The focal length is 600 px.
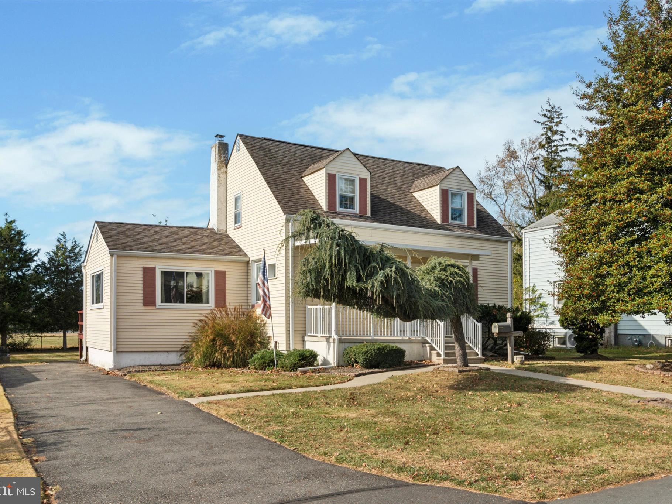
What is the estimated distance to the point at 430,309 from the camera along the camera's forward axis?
12693 millimetres

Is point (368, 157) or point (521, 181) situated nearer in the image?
point (368, 157)

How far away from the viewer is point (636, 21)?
17.2 metres

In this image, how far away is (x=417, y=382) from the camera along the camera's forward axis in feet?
44.2

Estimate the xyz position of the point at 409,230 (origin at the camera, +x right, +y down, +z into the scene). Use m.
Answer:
(2.57, -0.74, 20.86)

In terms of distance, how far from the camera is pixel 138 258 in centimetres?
1937

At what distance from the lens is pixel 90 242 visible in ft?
74.6

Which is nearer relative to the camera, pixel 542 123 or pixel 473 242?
pixel 473 242

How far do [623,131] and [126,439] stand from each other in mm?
14807

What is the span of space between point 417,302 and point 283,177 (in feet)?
32.4

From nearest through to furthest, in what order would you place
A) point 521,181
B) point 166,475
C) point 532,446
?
1. point 166,475
2. point 532,446
3. point 521,181

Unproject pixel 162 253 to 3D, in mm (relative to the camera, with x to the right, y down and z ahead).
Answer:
(-5679, 47, 19522)

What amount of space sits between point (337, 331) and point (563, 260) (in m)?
7.75

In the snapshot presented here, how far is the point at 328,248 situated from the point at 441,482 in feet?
19.4

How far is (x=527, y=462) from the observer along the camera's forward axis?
730 cm

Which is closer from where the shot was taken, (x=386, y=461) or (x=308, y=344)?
(x=386, y=461)

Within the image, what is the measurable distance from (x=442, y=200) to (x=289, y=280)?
727cm

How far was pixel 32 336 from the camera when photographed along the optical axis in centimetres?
3158

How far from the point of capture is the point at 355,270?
38.5ft

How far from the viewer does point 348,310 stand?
18.8 metres

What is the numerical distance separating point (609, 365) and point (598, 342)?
200 inches

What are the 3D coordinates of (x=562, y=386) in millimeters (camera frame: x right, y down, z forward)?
(4968, 2951, 13041)

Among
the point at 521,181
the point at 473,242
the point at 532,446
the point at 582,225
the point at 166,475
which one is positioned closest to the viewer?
the point at 166,475
